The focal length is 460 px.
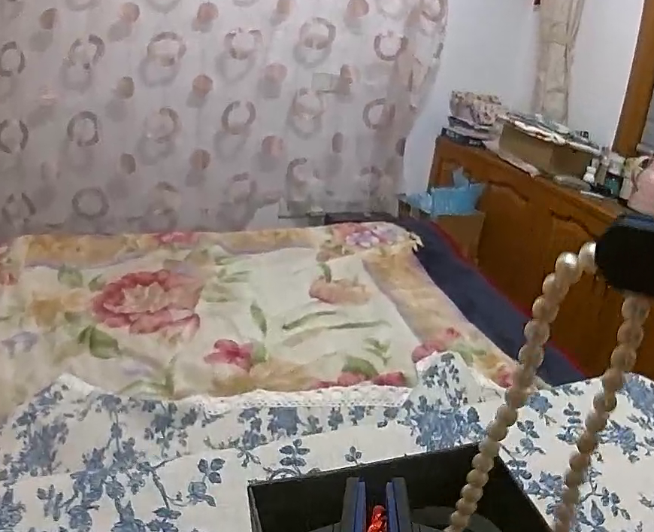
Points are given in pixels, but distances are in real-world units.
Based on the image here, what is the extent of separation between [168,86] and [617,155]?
6.041ft

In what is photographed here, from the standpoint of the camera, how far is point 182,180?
1914mm

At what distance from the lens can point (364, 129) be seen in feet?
6.764

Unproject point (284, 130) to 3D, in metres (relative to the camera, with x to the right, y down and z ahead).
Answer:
(-0.192, -0.600, 1.975)

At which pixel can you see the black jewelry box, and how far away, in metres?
[516,506], 0.191 metres

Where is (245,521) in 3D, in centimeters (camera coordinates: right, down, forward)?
(-4.8, 13.7, 22.4)

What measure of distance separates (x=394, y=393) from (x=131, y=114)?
1.602 m

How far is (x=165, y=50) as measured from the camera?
1.662 m

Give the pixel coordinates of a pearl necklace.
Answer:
[527,354]

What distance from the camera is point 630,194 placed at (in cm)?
145.7

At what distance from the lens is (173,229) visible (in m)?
1.987

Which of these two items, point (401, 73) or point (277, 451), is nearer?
point (277, 451)

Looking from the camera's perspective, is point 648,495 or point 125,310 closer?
point 648,495

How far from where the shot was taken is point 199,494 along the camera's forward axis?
238 mm

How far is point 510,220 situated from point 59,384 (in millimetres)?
1664

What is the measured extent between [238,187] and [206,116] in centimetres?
36.0

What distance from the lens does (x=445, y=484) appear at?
218 mm

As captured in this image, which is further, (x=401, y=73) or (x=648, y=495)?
(x=401, y=73)

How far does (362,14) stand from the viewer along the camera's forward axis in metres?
1.834

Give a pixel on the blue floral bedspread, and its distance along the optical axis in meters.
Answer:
[77,528], 0.204 meters
